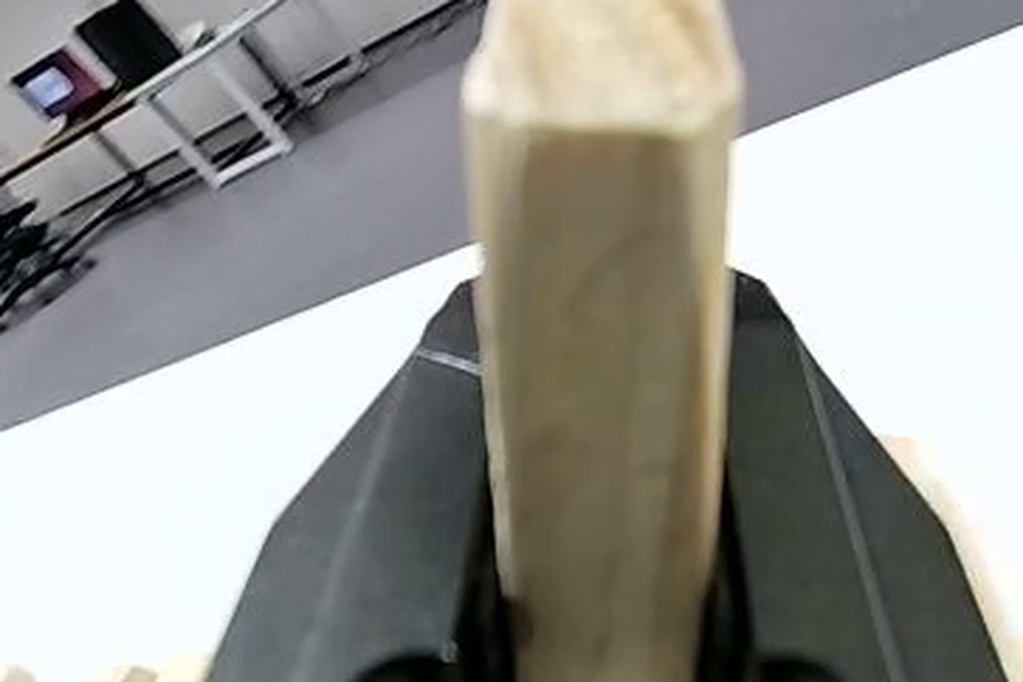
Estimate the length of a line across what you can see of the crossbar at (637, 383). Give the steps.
Real span ≈ 1.6 cm
Edges: (483, 383), (725, 383)
Apparent span = 725 - 483 = 242 px
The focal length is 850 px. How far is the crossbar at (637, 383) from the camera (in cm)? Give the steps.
Distance = focal length * real span / apparent span = 850 * 1.6 / 242 = 5.6 cm
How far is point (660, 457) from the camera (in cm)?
5.6
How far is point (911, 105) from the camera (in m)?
0.395
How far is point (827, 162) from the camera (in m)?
0.392
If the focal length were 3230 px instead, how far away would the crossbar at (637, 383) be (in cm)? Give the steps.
Distance = focal length * real span / apparent span = 3230 * 1.6 / 242 = 21.4 cm
